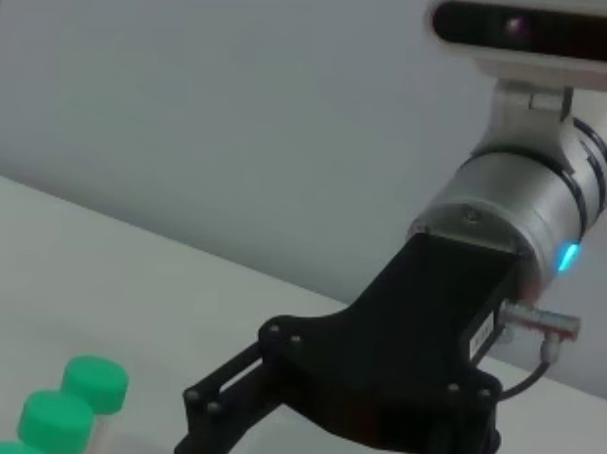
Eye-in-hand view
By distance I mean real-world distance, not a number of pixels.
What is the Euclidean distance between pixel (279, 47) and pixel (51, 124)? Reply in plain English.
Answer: I get 19.6 cm.
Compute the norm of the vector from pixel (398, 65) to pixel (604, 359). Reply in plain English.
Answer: ~26.9 cm
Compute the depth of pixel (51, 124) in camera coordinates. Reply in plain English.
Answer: It's 95.9 cm away.
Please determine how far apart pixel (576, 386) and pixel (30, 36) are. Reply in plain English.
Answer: About 50.6 cm.
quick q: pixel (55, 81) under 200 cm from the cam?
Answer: Yes
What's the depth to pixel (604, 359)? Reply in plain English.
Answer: Somewhere near 92.7 cm.
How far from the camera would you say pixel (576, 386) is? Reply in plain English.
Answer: Somewhere near 93.6 cm.
